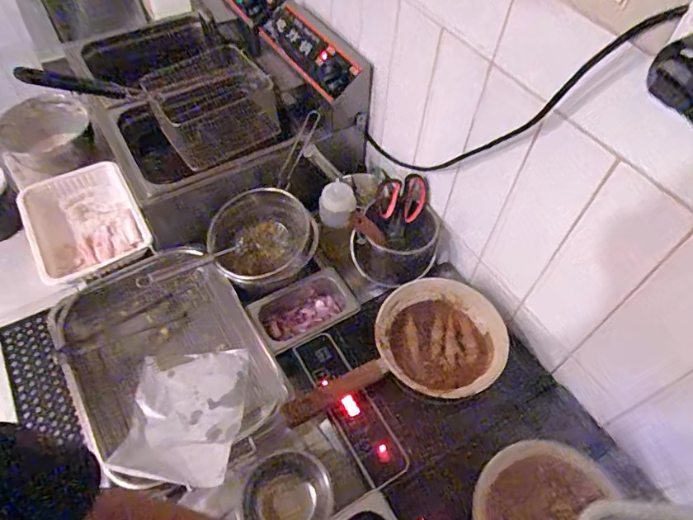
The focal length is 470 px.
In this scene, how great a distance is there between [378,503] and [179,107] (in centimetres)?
82.1

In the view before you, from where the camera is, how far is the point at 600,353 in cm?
65.7

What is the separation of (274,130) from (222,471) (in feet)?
2.058

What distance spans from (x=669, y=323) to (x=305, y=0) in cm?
92.8

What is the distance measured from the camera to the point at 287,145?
0.881 m

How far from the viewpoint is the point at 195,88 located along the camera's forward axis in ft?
3.110

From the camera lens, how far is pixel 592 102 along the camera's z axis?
1.663 ft

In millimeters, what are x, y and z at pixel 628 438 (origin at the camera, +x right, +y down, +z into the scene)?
(410, 260, 684)

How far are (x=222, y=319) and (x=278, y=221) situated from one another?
20.7cm

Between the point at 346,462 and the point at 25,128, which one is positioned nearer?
the point at 346,462

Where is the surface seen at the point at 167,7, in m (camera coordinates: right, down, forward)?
(-0.599, -0.844, 1.569)

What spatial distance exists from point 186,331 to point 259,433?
25.9 centimetres

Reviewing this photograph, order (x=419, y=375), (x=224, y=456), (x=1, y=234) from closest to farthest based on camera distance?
(x=224, y=456) < (x=419, y=375) < (x=1, y=234)

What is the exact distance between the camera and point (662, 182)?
0.473 m

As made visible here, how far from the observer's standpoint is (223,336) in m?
0.836

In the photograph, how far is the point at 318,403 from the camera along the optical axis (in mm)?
714

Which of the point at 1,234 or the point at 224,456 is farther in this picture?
the point at 1,234

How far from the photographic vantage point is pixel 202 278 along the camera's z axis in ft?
2.920

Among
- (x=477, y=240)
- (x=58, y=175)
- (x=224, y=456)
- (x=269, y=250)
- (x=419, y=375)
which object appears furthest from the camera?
(x=58, y=175)

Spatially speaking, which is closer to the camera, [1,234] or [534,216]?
[534,216]

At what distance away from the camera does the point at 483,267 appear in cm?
80.9

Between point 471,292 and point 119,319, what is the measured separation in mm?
624

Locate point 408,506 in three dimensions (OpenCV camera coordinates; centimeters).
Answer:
(8.5, 33.5, 63.9)
